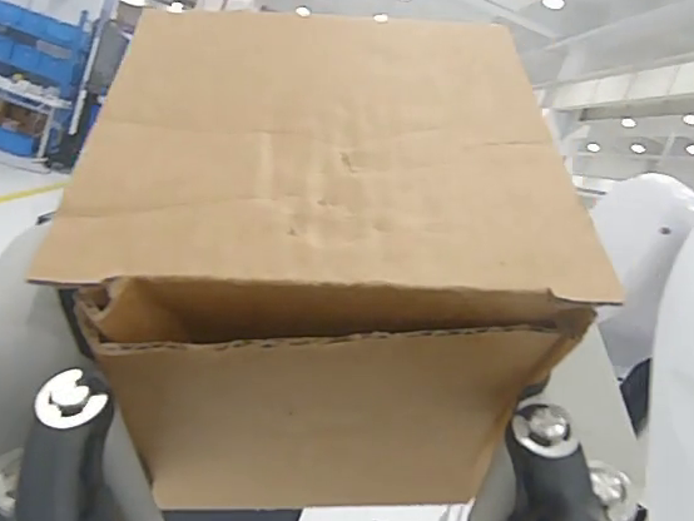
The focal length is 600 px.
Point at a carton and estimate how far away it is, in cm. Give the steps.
Pixel: (320, 193)
Edges: (29, 265), (604, 254)
Span in the image = √((604 − 29)² + (265 − 254)²) = 575 px
Actual span ≈ 8.0 cm
Depth = focal length × actual span / span in the image = 600 × 8.0 / 575 = 8.3 cm
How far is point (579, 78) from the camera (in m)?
8.219
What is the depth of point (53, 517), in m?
0.073
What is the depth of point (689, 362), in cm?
29.0
